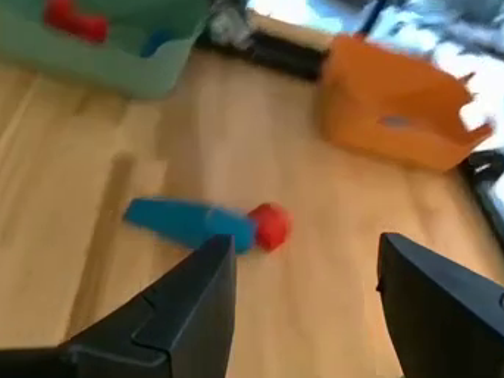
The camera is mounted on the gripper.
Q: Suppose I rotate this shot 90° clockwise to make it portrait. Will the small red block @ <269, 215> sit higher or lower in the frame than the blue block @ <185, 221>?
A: Lower
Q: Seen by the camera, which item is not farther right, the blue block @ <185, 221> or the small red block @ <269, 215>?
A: The blue block
